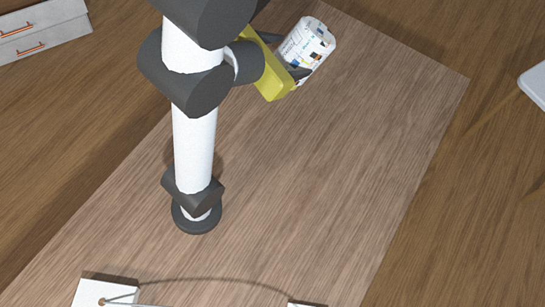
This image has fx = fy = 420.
camera range to the point at (261, 182): 1118 millimeters
the point at (514, 185) farther than the point at (401, 180) by: 763 millimeters
camera range gap the point at (249, 31) over the point at (199, 113): 128 millimeters
estimated depth of the jar located at (305, 47): 797 millimeters
shallower of the point at (211, 228) and the point at (477, 40): The point at (211, 228)
